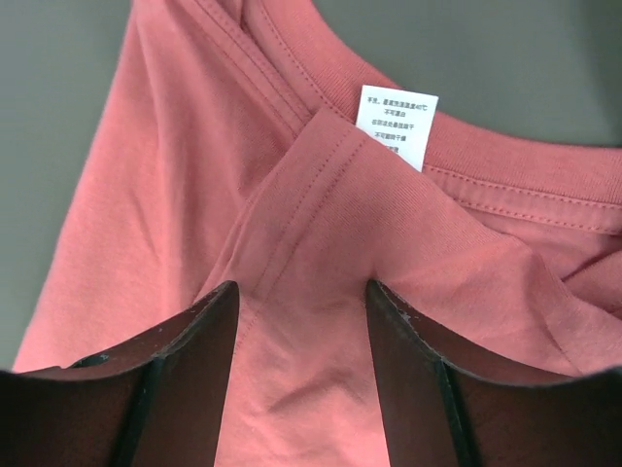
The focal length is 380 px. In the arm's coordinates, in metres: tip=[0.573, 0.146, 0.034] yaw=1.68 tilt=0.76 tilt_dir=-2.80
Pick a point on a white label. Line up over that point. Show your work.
White label: pixel (398, 125)
Going straight down, the gripper lands at: (301, 288)
Error right in the picture ≈ 0.035 m
Error up in the picture ≈ 0.062 m
Picture right, in the arm's axes = (cos(yaw), sin(yaw)) = (cos(1.68), sin(1.68)) = (-0.109, 0.994)
Picture up, in the arm's axes = (-sin(yaw), cos(yaw)) = (-0.994, -0.109)
Move = error right · picture right + error up · picture up = 0.035 · (-0.109, 0.994) + 0.062 · (-0.994, -0.109) = (-0.065, 0.028) m
Goal = tip + move = (0.573, 0.146) + (-0.065, 0.028) = (0.508, 0.174) m
Length of the move = √((-0.065)² + 0.028²) = 0.071 m
Lined up already (within 0.02 m)? 0.071 ≥ 0.02, so no
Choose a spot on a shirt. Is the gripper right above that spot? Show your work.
Shirt: pixel (195, 175)
Going straight down, the gripper lands at: (301, 288)
Error right in the picture ≈ -0.044 m
Error up in the picture ≈ 0.043 m
Picture right, in the arm's axes = (cos(yaw), sin(yaw)) = (cos(1.68), sin(1.68)) = (-0.109, 0.994)
Picture up, in the arm's axes = (-sin(yaw), cos(yaw)) = (-0.994, -0.109)
Move = error right · picture right + error up · picture up = -0.044 · (-0.109, 0.994) + 0.043 · (-0.994, -0.109) = (-0.038, -0.048) m
Goal = tip + move = (0.573, 0.146) + (-0.038, -0.048) = (0.535, 0.098) m
Length of the move = √((-0.038)² + (-0.048)²) = 0.061 m
Lined up (within 0.02 m)? 0.061 ≥ 0.02, so no
